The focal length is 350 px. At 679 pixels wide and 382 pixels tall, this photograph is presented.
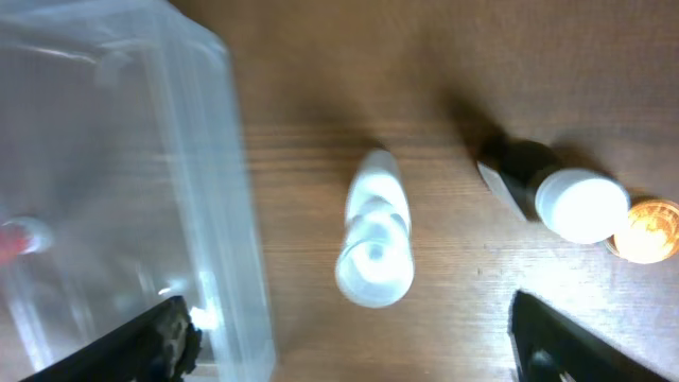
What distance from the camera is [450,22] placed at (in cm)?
23.7

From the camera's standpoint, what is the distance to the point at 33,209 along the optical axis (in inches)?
12.48

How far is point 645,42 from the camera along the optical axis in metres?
0.224

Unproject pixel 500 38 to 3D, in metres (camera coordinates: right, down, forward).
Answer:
(0.113, -0.104, 0.235)

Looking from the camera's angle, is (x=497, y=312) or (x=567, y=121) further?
(x=497, y=312)

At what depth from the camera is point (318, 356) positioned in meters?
0.311

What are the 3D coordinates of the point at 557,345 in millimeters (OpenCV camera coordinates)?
(42, 30, 65)

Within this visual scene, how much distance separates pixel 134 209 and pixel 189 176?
2.72 inches

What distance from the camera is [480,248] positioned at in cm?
27.0

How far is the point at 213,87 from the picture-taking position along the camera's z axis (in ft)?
0.865

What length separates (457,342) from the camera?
0.952 ft

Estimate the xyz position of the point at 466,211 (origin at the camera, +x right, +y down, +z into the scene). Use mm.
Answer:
(100, 17, 264)

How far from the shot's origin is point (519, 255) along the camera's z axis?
266 millimetres

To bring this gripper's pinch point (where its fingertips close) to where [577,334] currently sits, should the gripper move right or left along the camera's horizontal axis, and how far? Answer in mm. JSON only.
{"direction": "right", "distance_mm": 48}

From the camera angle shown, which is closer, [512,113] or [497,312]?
[512,113]

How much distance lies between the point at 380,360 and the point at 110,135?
30.4 centimetres

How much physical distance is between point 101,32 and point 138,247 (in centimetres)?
18.1

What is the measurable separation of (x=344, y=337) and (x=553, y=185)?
0.219 meters

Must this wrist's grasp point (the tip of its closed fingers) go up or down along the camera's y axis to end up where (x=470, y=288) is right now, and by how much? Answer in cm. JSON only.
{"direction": "down", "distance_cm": 4.5}

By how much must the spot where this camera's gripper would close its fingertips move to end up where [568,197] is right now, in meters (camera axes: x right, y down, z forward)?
(0.099, -0.031, 0.050)

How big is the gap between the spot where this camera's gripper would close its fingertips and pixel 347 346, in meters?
0.235

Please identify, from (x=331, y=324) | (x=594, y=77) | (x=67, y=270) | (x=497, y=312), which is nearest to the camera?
(x=594, y=77)

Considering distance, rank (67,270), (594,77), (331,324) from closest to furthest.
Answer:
(594,77) < (331,324) < (67,270)

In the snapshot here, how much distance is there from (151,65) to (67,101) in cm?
8.6

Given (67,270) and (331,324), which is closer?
(331,324)

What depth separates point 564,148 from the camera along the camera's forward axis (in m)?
0.245

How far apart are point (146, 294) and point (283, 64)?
0.246 m
